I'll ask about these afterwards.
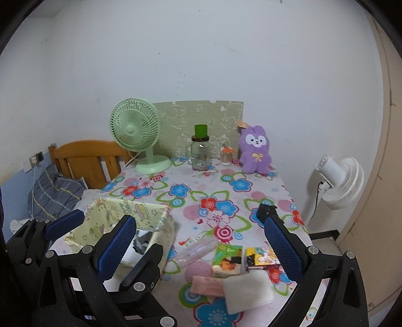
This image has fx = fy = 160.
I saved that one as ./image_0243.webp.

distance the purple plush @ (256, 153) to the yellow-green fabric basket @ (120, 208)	0.528 m
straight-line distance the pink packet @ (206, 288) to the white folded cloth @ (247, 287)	0.076 m
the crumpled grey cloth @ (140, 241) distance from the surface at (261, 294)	0.255 m
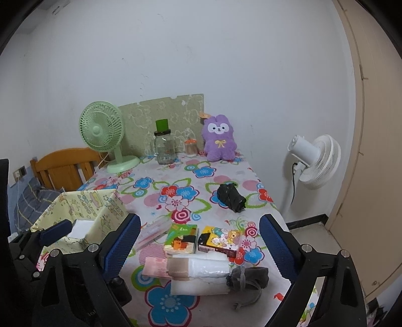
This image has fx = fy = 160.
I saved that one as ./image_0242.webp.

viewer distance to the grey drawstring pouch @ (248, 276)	0.165 m
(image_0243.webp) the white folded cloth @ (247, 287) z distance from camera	0.206 m
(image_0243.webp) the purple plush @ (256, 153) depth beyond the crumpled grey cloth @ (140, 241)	0.324 m
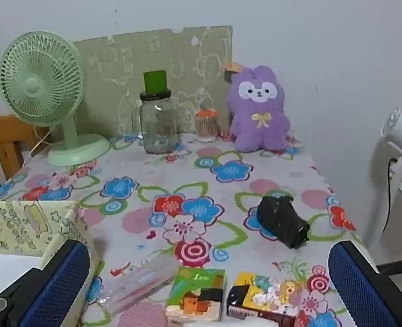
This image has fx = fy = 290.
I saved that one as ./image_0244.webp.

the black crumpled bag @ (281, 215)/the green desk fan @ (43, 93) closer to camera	the black crumpled bag
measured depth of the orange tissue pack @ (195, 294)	0.277 m
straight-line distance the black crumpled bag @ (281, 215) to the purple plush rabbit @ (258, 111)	0.318 m
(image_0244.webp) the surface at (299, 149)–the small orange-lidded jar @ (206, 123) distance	0.229 m
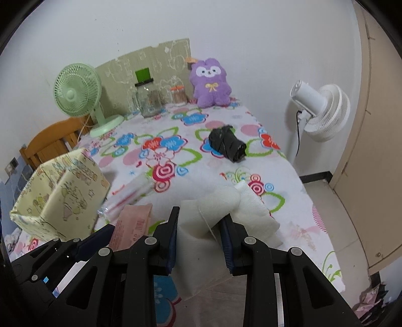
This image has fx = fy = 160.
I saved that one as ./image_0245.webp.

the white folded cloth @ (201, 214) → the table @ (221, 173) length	0.168 m
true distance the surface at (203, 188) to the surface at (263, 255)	0.181 m
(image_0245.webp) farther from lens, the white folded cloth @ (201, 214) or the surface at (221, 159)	the surface at (221, 159)
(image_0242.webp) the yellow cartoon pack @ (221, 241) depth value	0.256 m
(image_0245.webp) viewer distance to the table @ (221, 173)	0.261 m
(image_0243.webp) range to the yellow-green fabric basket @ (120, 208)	0.331 m
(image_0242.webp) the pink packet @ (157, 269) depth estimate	0.220 m
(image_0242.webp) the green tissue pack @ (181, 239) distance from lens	0.266 m
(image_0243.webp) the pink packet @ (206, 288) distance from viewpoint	0.229 m
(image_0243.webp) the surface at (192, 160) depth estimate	0.645 m
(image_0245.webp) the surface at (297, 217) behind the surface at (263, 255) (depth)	0.112 m
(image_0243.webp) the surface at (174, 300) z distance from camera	0.209 m
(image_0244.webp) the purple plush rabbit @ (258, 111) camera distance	0.633 m
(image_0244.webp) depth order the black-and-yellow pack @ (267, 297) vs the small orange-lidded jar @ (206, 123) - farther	the small orange-lidded jar
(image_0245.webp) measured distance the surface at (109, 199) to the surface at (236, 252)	0.221 m
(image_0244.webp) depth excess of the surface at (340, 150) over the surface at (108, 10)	0.139 m
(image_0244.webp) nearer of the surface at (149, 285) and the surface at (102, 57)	the surface at (149, 285)
